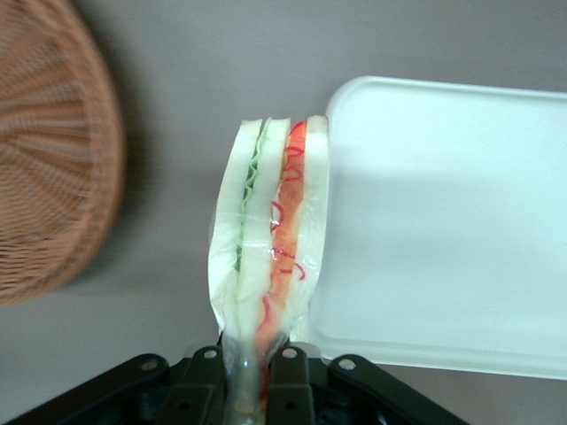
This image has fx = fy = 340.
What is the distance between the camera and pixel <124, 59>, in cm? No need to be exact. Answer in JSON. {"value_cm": 28}
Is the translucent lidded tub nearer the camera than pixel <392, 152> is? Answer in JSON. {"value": null}
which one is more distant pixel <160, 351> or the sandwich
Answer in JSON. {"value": "pixel <160, 351>"}
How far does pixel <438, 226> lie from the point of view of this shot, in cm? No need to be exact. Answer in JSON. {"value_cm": 31}
